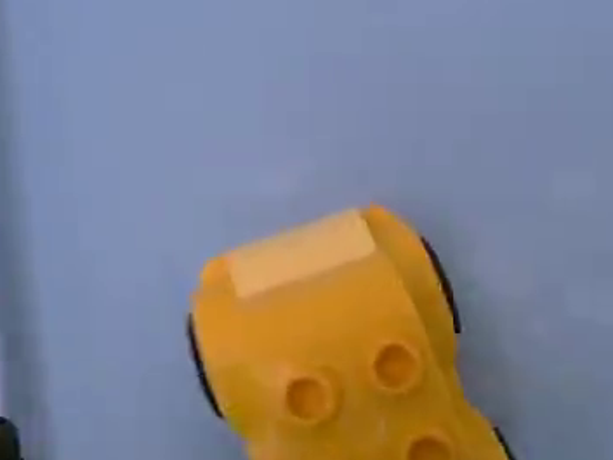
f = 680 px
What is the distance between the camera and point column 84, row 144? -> Roughly 20.3 centimetres from the viewpoint.
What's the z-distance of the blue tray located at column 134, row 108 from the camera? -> Maybe 20.5 centimetres.
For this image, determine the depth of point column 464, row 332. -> Roughly 18.3 centimetres from the viewpoint.
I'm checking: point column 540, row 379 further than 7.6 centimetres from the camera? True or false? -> true
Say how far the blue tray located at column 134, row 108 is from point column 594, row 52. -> It's about 14.1 centimetres.
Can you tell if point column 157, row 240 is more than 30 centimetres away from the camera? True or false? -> false
